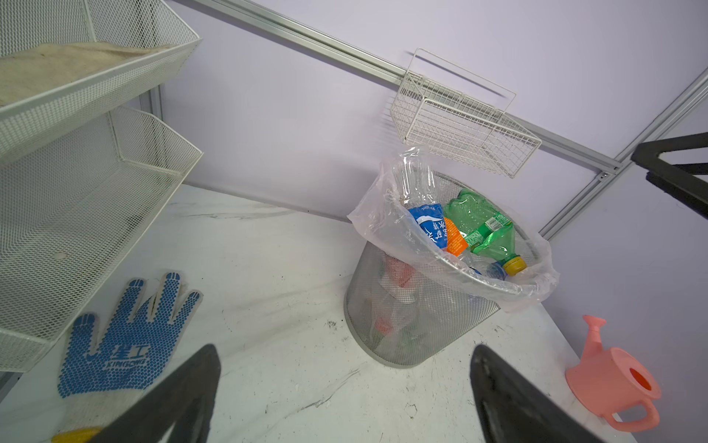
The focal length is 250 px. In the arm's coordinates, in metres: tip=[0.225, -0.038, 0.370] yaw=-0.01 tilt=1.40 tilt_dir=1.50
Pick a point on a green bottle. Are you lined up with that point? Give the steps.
Green bottle: pixel (482, 226)
Going straight down, the gripper lands: below the picture
Offset right in the picture ≈ 0.282 m
Offset up in the picture ≈ 0.289 m
Picture right, in the arm's axes = (cos(yaw), sin(yaw)) = (cos(-0.01), sin(-0.01)) = (1.000, -0.010)
Picture up, in the arm's axes = (-sin(yaw), cos(yaw)) = (0.010, 1.000)
Move = offset right * picture right + offset up * picture up = 0.282 * (1.000, -0.010) + 0.289 * (0.010, 1.000) = (0.285, 0.286) m
Goal = tip + move = (0.225, -0.038) + (0.285, 0.286) = (0.510, 0.248) m
Distance to move = sqrt(0.285^2 + 0.286^2) = 0.404 m
Lined up (within 0.02 m)? 0.404 >= 0.02, so no
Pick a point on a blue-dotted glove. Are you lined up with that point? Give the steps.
Blue-dotted glove: pixel (119, 345)
Going straight down, the gripper lands: below the picture
Offset right in the picture ≈ -0.225 m
Offset up in the picture ≈ 0.144 m
Picture right, in the arm's axes = (cos(yaw), sin(yaw)) = (cos(-0.01), sin(-0.01)) = (1.000, -0.010)
Picture up, in the arm's axes = (-sin(yaw), cos(yaw)) = (0.010, 1.000)
Move = offset right * picture right + offset up * picture up = -0.225 * (1.000, -0.010) + 0.144 * (0.010, 1.000) = (-0.224, 0.146) m
Goal = tip + move = (0.225, -0.038) + (-0.224, 0.146) = (0.001, 0.108) m
Distance to move = sqrt((-0.224)^2 + 0.146^2) = 0.267 m
Lined up (within 0.02 m)? 0.267 >= 0.02, so no
